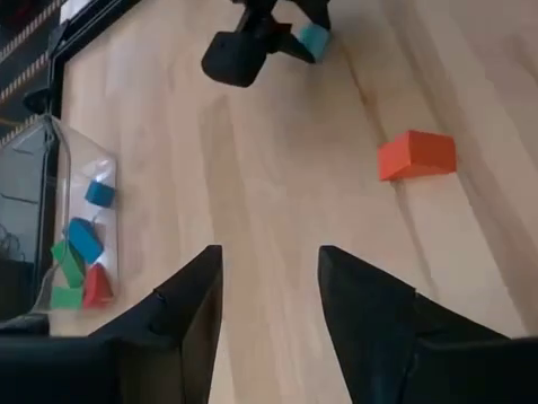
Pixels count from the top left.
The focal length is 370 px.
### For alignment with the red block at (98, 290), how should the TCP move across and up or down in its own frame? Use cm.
The sideways and vertical offset from the gripper's axis to the red block at (98, 290) is 18.0 centimeters left and 19.7 centimeters down.

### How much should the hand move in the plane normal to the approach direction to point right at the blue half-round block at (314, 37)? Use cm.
The gripper should go 7.0 centimeters right and 9.0 centimeters up.

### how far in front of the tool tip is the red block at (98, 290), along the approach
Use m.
Close to 0.290 meters.

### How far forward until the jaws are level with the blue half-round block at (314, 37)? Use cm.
About 31.6 centimeters, forward only.

